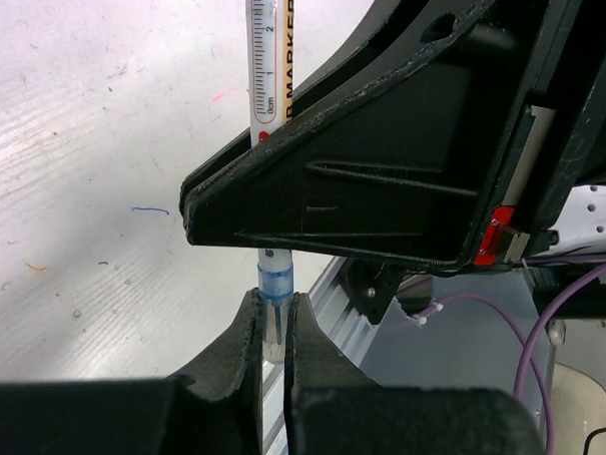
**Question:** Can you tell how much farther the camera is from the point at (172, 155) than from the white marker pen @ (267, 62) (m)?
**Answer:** about 0.17m

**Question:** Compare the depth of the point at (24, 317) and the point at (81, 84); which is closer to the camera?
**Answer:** the point at (24, 317)

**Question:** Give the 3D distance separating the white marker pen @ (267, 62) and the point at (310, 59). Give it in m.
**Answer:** about 0.32m

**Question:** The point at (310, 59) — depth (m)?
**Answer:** about 0.39m

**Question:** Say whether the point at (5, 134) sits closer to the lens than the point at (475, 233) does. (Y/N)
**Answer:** N

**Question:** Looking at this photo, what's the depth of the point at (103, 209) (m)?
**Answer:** about 0.23m

